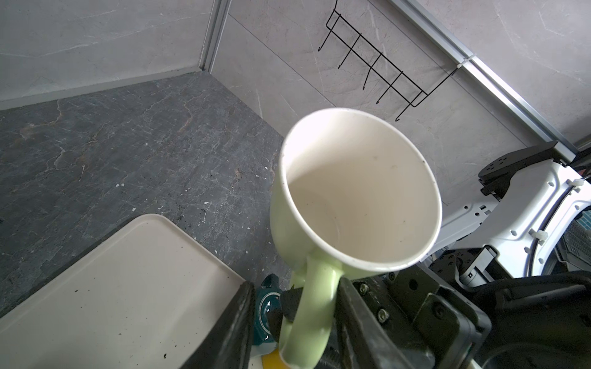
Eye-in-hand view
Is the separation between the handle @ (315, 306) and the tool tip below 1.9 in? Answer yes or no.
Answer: Yes.
